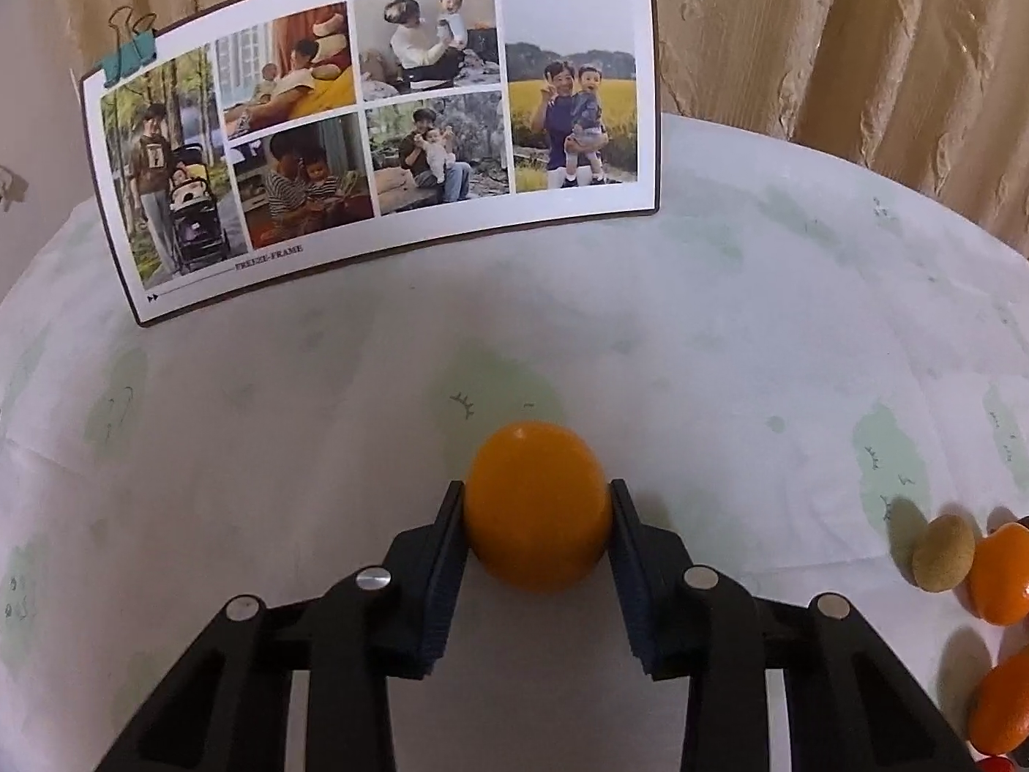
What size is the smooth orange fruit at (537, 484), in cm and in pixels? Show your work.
True size ~ 4.2 cm
Endpoints: (537, 421), (537, 591)
Size in the image = 591 - 421 = 170 px
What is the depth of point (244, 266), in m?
0.180
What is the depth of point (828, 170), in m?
0.277
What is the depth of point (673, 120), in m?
0.273
